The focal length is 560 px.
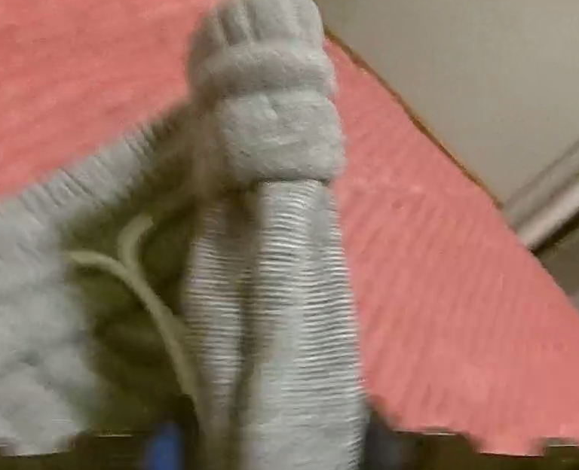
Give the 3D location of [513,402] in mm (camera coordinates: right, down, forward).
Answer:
(152, 111, 346)

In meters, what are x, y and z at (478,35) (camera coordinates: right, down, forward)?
(0.595, -0.634, 1.633)

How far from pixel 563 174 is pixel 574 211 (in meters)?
0.254

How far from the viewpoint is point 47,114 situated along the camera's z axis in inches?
9.66

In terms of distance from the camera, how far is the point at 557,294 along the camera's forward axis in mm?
499

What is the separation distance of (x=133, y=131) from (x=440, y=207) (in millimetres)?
263

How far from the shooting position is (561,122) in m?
1.620

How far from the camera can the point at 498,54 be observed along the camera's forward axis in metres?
1.628

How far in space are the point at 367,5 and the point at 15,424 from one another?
1.823 m

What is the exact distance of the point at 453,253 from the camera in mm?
404

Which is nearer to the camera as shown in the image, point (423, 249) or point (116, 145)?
point (116, 145)

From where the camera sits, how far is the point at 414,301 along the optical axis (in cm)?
34.1

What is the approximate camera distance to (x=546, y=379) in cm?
39.0

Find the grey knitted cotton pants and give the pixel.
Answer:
(270, 240)

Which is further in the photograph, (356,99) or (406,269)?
(356,99)

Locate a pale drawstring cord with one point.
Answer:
(157, 309)

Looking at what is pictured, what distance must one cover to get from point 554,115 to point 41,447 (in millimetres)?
1790

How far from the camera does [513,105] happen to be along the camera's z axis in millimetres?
1669
